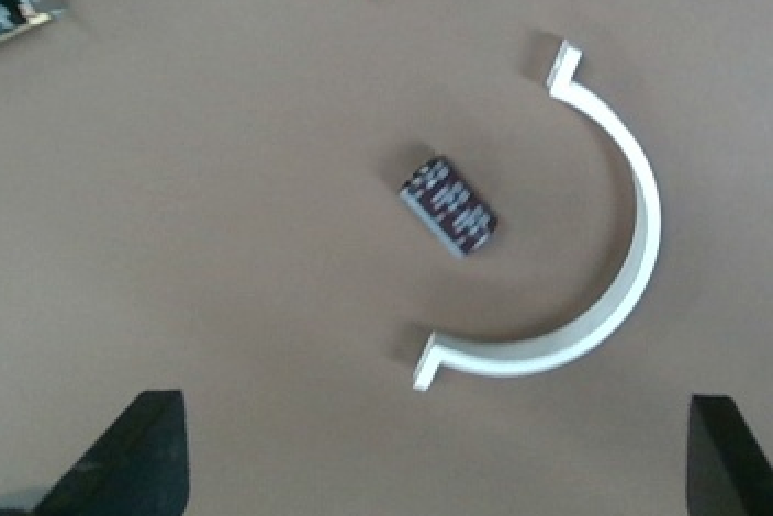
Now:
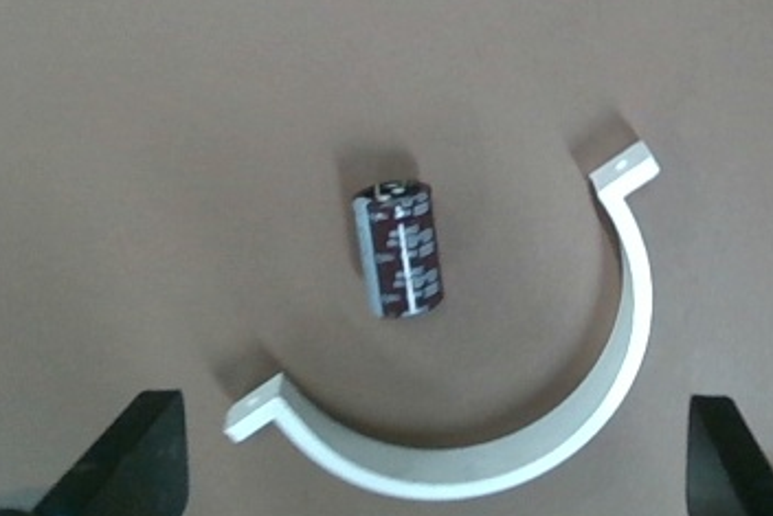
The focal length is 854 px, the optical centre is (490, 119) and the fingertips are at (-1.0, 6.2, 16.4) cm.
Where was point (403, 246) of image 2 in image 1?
[446, 202]
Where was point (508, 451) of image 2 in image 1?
[610, 298]
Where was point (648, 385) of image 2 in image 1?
[676, 203]
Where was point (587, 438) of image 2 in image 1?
[652, 259]
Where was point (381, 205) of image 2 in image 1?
[416, 185]
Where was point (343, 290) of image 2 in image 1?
[433, 254]
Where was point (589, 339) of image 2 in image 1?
[619, 191]
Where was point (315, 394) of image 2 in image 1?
[463, 331]
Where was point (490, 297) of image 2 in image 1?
[534, 201]
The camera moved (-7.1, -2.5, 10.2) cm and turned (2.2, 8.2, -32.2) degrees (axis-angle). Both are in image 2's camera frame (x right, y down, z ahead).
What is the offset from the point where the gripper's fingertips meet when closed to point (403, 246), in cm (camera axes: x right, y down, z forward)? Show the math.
Same point in image 1: (446, 202)
Lens distortion: small
Corrected for the turn = (446, 202) rotated by (-2.2, -8.2, 32.2) degrees = (280, 164)
Shift in x = 280 - 403 = -123 px
Pixels from centre = 280 - 490 = -210 px
Depth = (focal length * move right - pixels from centre * move ahead) / shift = (854 * (-7.1) - (-210) * 10.2) / (-123) = (-6063.4 - (-2142)) / (-123) = -3921.4 / (-123) = 31.9 cm
Right of the camera = (x - centre x) * depth / focal length = (403 - 490) * 31.9 / 854 = -3.2 cm
Down from the camera = (y - centre y) * depth / focal length = (246 - 119) * 31.9 / 854 = 4.7 cm
From the fingertips = (right, down, depth) - fingertips = (-3.2, 4.7, 31.9) - (-1.0, 6.2, 16.4) = (-2.2, -1.5, 15.5) cm
Between the fingers? no
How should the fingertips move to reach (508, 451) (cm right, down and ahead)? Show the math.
Same point in image 1: (610, 298)
Lens distortion: small
Corrected for the turn = (610, 298) rotated by (-2.2, -8.2, 32.2) degrees = (370, 334)
Shift in x = 370 - 508 = -138 px
Pixels from centre = 370 - 490 = -120 px
Depth = (focal length * move right - pixels from centre * move ahead) / shift = (854 * (-7.1) - (-120) * 10.2) / (-138) = (-6063.4 - (-1224)) / (-138) = -4839.4 / (-138) = 35.1 cm
Right of the camera = (x - centre x) * depth / focal length = (508 - 490) * 35.1 / 854 = 0.7 cm
Down from the camera = (y - centre y) * depth / focal length = (451 - 119) * 35.1 / 854 = 13.6 cm
From the fingertips = (right, down, depth) - fingertips = (0.7, 13.6, 35.1) - (-1.0, 6.2, 16.4) = (1.7, 7.4, 18.7) cm
Between the fingers? no
